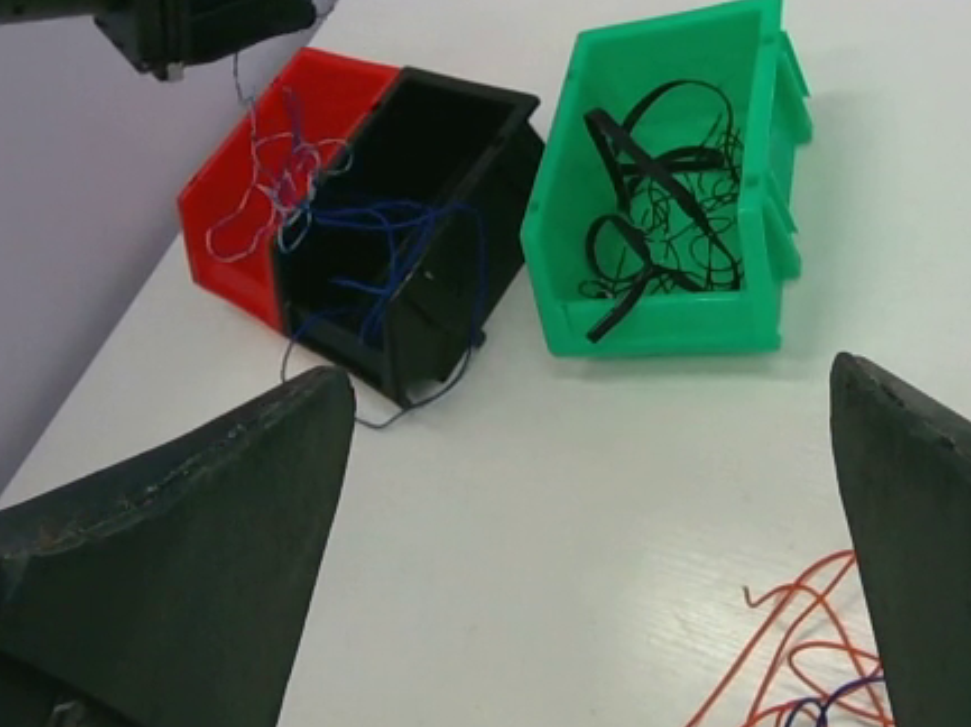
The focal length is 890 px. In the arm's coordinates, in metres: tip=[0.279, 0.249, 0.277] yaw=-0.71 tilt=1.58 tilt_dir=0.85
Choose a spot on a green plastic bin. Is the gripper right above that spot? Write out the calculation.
Green plastic bin: at (732, 48)
Spot straight below the gripper: (901, 720)
Error right in the picture ≈ -0.007 m
Error up in the picture ≈ 0.315 m
Picture right, in the arm's axes = (cos(yaw), sin(yaw)) = (cos(-0.71), sin(-0.71)) = (0.758, -0.652)
Picture up, in the arm's axes = (-sin(yaw), cos(yaw)) = (0.652, 0.758)
Move = error right · picture right + error up · picture up = -0.007 · (0.758, -0.652) + 0.315 · (0.652, 0.758) = (0.200, 0.243) m
Goal = tip + move = (0.279, 0.249) + (0.200, 0.243) = (0.479, 0.492) m
Distance to move = √(0.200² + 0.243²) = 0.315 m
Lined up (within 0.02 m)? 0.315 ≥ 0.02, so no
